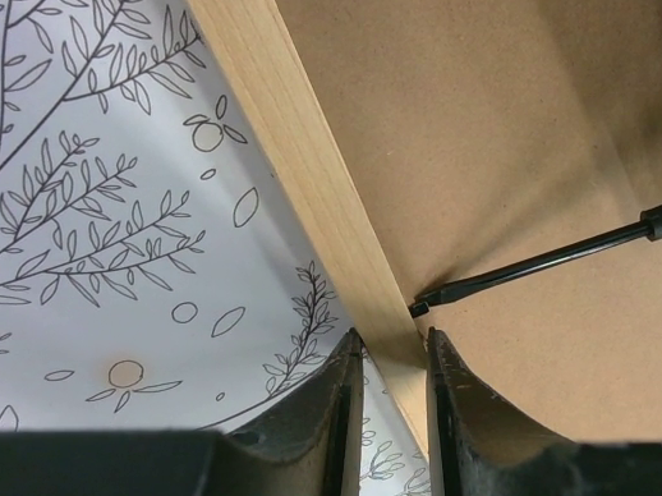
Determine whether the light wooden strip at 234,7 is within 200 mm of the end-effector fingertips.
Yes
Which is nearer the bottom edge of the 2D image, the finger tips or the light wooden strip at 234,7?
The finger tips
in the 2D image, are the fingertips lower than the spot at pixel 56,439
No
